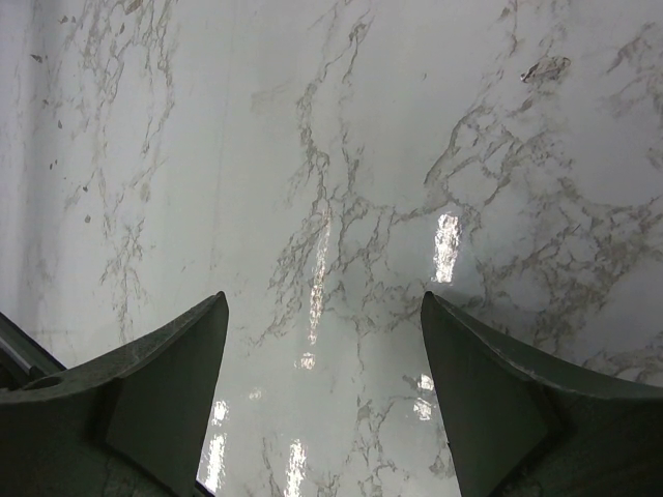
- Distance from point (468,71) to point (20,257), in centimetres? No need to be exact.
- 49 cm
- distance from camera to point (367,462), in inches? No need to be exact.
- 7 in.
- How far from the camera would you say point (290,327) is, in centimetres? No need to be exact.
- Point (290,327) sits about 20 cm away.
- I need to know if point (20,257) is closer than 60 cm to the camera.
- Yep.
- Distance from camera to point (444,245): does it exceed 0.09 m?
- Yep.
